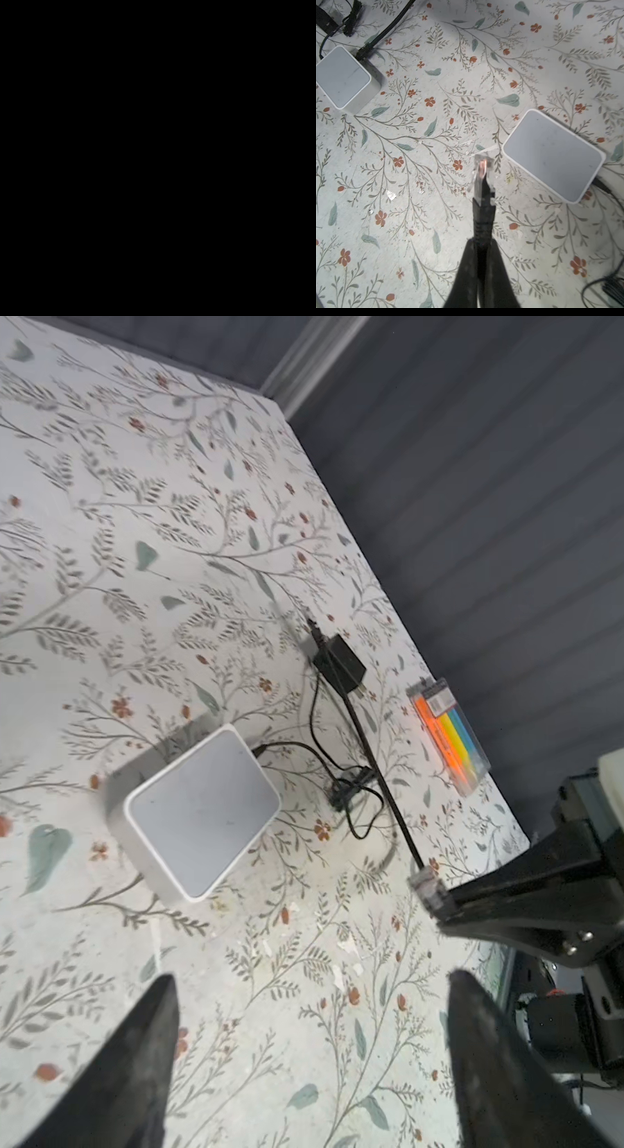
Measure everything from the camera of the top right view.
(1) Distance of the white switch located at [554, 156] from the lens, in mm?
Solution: 196
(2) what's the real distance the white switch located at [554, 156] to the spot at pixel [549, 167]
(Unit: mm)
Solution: 14
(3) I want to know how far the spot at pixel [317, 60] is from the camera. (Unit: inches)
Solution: 13.3
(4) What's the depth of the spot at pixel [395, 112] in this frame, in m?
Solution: 0.279
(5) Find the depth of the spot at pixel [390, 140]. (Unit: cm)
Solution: 27.0
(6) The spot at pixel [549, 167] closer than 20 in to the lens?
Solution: yes
